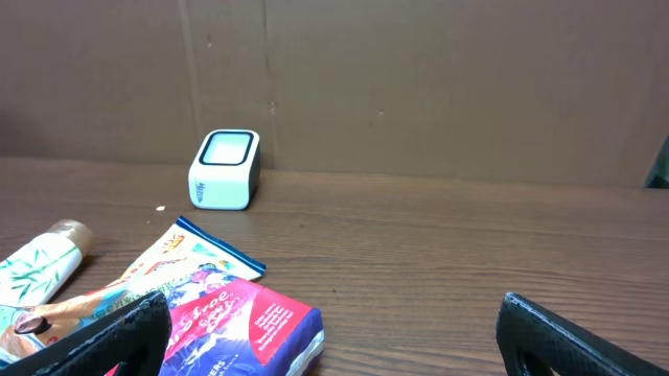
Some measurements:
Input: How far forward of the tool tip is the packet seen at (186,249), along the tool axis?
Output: Around 8.8 inches
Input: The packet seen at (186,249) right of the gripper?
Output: No
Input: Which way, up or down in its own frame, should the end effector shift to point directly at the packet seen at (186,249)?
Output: Down
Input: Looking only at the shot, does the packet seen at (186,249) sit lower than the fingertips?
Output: No
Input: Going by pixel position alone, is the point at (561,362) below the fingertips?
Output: Yes
